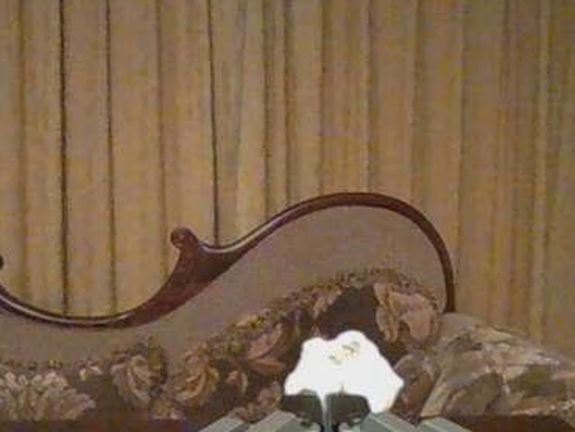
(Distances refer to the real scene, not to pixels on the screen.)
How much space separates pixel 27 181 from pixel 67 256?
0.31 metres

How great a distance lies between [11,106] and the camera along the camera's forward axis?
2.26 meters

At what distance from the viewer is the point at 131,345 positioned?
1.61m

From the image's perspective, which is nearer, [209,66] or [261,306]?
[261,306]

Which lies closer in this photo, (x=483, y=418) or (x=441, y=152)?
(x=483, y=418)

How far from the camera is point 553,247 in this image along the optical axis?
2418 millimetres

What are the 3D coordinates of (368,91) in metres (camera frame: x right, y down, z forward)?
(0.311, -0.473, 2.374)

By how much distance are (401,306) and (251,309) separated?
41.4cm

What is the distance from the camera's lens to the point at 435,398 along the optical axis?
1.09 meters

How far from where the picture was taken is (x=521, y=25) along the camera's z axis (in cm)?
242.1

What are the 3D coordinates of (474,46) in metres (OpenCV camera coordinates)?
(0.724, -0.654, 2.406)

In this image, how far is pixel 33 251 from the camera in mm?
2280

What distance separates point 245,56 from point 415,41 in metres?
0.66

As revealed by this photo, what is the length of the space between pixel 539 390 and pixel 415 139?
1.45 meters

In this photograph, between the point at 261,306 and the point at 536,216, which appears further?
the point at 536,216

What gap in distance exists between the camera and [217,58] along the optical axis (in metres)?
2.31

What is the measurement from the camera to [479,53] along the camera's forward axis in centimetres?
240.6

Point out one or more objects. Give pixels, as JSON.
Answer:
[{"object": "scrap", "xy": [343, 368]}]
